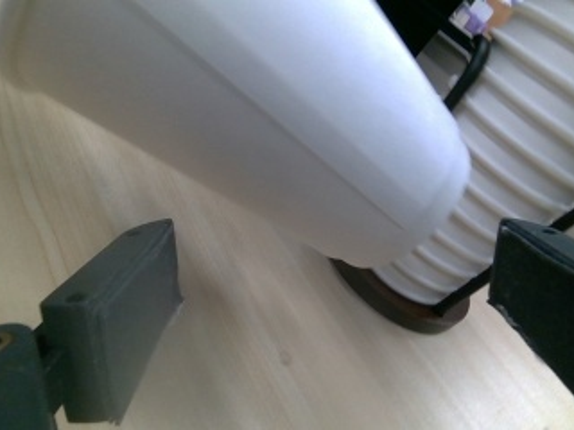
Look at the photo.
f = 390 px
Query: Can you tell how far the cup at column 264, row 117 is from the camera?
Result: 8.8 cm
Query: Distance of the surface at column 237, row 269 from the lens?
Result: 18.1 cm
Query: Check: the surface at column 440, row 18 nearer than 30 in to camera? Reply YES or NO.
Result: NO
